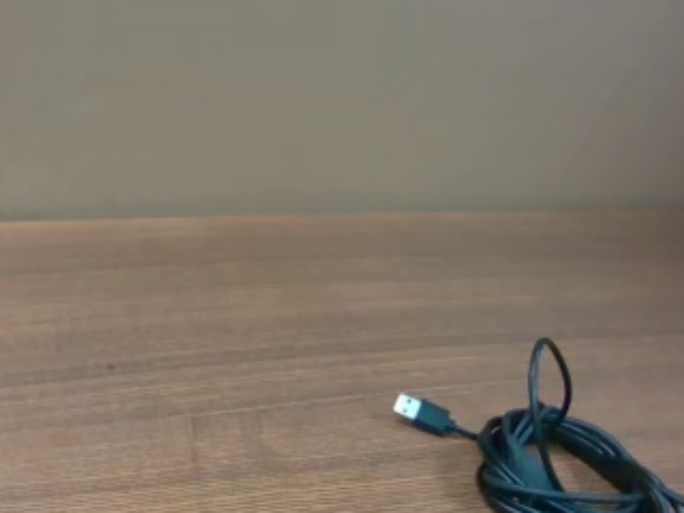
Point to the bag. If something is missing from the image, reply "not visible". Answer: not visible
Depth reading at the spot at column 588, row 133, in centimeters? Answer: 74.7 cm.
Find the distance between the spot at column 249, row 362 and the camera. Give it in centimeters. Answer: 43.3 cm.
